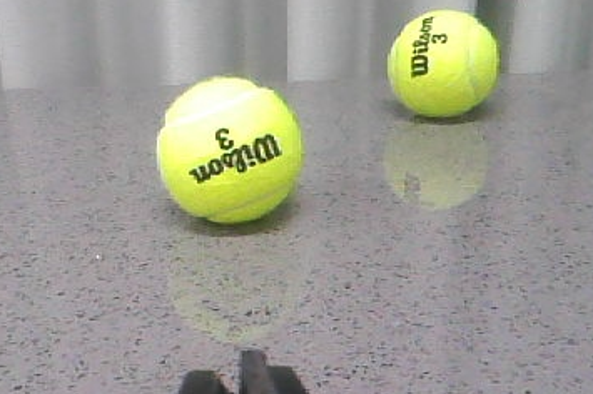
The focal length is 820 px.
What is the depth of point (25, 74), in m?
0.657
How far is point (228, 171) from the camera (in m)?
0.360
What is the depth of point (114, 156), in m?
0.498
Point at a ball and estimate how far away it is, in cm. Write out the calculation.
Position in the image: (443, 55)
Edge pixels: (388, 63), (498, 63)
Size in the image = 498 - 388 = 110 px
Real size ≈ 6.8 cm
Depth = focal length × real size / size in the image = 820 × 6.8 / 110 = 50.7 cm
